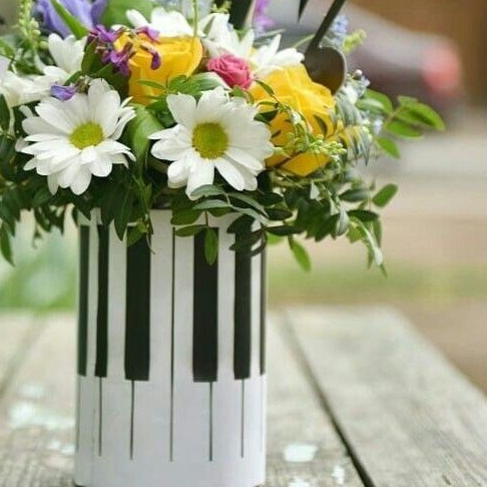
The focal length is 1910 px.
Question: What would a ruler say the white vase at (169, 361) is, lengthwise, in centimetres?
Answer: about 15.8 centimetres

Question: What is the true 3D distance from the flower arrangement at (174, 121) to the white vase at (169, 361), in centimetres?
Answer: about 14.4 centimetres

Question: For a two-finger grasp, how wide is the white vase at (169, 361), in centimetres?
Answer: about 10.6 centimetres

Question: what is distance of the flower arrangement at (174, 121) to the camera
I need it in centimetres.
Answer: about 105.4 centimetres

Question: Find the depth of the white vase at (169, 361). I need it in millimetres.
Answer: about 1097 millimetres

